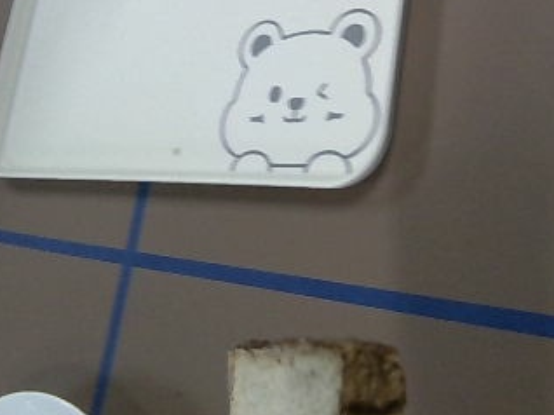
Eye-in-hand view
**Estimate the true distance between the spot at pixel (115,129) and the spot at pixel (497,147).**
Roughly 32.2 centimeters in a straight line.

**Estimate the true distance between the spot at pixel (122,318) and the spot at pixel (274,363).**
Roughly 37.7 centimeters in a straight line.

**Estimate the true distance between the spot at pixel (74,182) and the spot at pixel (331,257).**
Roughly 25.8 centimeters in a straight line.

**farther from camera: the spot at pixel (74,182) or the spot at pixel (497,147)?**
The spot at pixel (74,182) lies farther out.

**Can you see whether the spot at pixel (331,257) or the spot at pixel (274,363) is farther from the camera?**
Looks like the spot at pixel (331,257).

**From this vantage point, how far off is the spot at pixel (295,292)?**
48.4 centimeters or so.

